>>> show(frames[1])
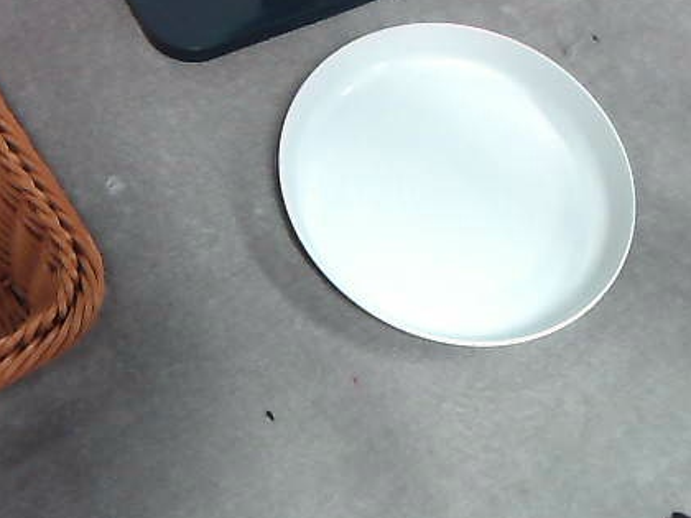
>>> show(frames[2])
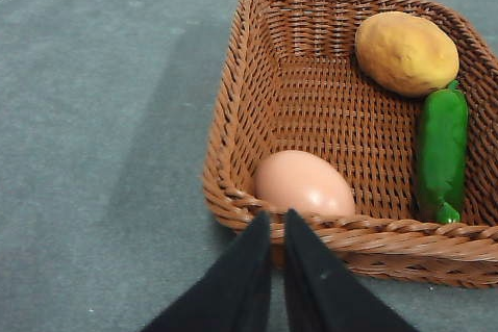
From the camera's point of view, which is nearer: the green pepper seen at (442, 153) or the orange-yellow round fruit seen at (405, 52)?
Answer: the green pepper
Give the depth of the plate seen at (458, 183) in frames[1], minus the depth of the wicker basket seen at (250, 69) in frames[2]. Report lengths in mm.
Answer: 77 millimeters
